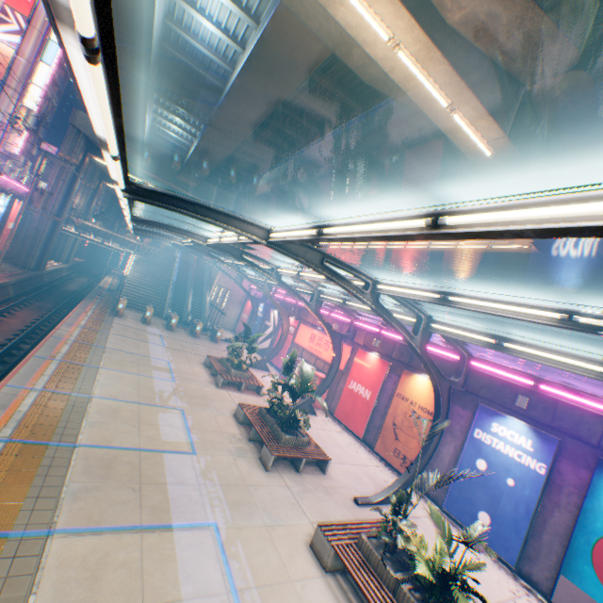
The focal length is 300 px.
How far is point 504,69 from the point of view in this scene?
27.1 feet

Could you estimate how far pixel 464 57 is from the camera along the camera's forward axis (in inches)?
299

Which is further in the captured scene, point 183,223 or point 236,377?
point 183,223

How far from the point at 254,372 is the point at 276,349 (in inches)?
109

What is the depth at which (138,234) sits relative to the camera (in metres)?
24.4

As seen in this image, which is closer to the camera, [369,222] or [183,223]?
[369,222]

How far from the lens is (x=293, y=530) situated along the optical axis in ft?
26.0

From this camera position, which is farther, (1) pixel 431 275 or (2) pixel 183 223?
(2) pixel 183 223

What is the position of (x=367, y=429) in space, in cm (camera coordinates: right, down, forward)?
(353, 678, 1602)

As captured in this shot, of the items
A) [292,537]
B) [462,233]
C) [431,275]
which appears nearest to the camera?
[462,233]

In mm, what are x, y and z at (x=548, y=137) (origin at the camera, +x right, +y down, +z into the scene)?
(7928, -5270, 9664)

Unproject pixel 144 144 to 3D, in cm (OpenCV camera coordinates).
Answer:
(-1332, -1332, 2561)

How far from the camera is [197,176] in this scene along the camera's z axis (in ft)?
94.7

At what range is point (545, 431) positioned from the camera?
9992 millimetres

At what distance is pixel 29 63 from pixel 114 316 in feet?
149

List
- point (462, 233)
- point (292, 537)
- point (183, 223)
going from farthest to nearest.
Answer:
point (183, 223), point (292, 537), point (462, 233)

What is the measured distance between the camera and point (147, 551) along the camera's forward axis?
590 centimetres

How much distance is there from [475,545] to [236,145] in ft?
69.8

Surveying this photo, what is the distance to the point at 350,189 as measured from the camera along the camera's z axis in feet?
75.9

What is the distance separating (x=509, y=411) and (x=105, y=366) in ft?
54.8

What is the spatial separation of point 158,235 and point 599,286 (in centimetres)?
2533

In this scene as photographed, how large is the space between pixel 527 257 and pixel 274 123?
29.8 metres

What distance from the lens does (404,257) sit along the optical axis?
5959cm
